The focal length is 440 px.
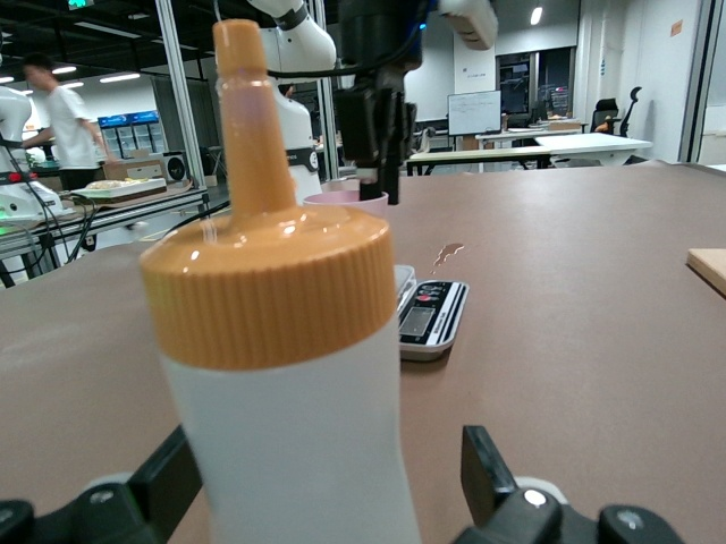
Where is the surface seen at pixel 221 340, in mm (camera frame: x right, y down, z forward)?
(-24, 11, 72)

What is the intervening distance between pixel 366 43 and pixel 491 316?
11.21 inches

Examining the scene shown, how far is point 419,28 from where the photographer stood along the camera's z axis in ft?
1.368

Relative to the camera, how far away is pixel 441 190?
3.945 feet

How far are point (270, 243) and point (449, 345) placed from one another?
0.907 ft

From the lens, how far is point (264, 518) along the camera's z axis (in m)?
0.085

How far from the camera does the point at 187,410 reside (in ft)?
0.269

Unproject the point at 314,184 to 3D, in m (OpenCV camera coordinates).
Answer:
(-0.115, -0.202, 0.989)

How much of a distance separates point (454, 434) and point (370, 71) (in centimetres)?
33.3

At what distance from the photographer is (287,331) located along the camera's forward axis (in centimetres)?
7.2

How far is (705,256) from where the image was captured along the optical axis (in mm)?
477

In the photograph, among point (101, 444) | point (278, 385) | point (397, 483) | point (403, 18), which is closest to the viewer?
point (278, 385)

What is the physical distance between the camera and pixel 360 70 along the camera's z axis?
16.58 inches

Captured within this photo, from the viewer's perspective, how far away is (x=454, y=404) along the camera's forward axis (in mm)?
290

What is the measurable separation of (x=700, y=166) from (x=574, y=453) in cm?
133.1

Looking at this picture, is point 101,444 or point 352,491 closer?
point 352,491

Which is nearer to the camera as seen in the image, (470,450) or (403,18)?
(470,450)
